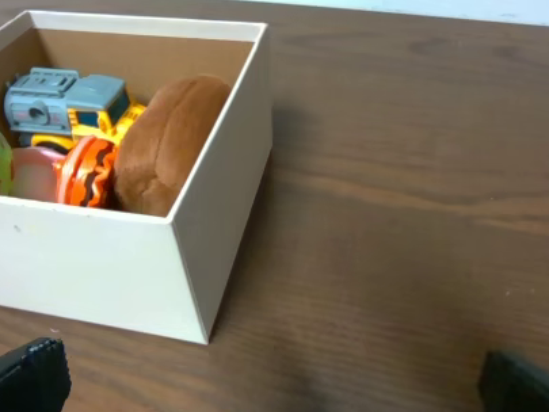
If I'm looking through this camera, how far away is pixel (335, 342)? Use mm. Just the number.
244

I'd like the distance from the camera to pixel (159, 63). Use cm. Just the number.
33.3

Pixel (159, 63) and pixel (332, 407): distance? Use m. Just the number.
0.265

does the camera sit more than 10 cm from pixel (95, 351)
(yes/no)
Yes

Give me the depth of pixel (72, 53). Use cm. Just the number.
34.2

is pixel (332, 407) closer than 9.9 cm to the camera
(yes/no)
No

